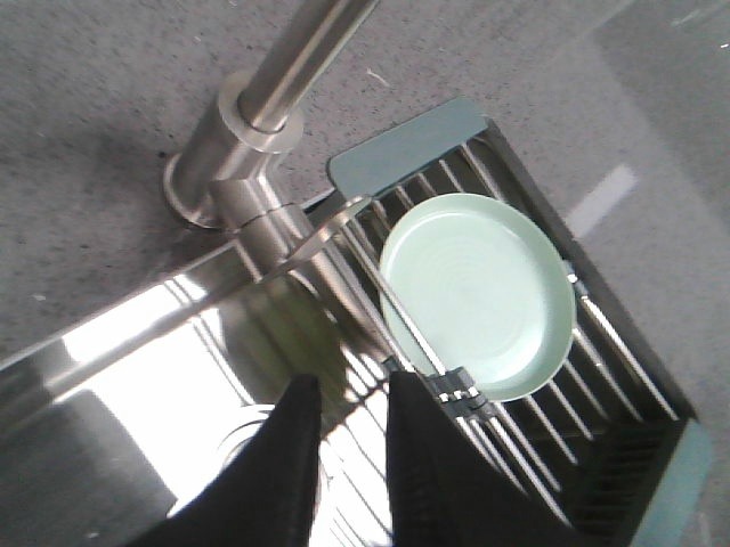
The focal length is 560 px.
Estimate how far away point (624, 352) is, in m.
0.506
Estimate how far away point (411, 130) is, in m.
0.439
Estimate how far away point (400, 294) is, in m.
0.457
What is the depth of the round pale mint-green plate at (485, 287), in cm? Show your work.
True span ~ 17.7 cm
Edges: (427, 201), (549, 380)
Span in the image = sqrt((549 - 427)**2 + (380 - 201)**2) = 217 px
Distance = focal length * true span / span in the image = 560 * 17.7 / 217 = 45.7 cm
